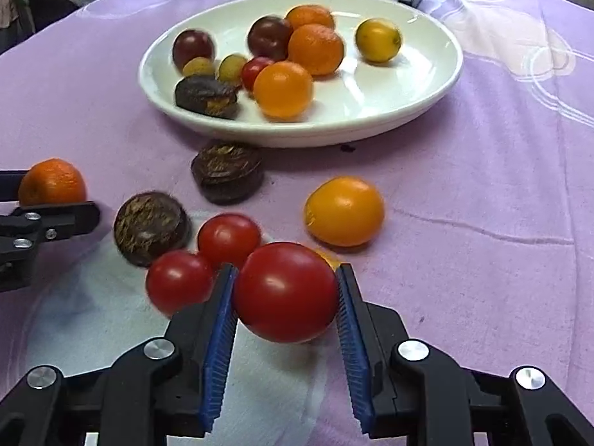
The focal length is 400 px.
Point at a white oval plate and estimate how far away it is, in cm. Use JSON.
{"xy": [365, 101], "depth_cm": 27.7}
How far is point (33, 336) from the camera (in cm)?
16.2
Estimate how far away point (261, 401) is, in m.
0.142
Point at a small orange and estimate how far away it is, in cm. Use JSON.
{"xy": [51, 182], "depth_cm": 18.7}
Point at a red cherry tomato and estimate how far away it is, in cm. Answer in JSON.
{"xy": [286, 295], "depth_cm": 10.4}
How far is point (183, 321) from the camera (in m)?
0.089
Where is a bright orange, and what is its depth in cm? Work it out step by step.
Pixel: (343, 214)
Edge pixels: (304, 211), (384, 211)
Size in the image = 384 − 304 = 80 px
Real size ≈ 3.9 cm
Depth = focal length × real size / size in the image = 400 × 3.9 / 80 = 19.5 cm
